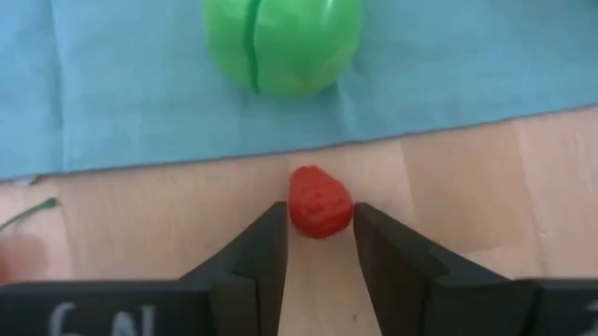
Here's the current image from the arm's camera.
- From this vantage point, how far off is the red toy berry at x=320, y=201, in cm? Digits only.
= 10.7
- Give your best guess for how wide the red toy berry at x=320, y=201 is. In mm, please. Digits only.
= 23
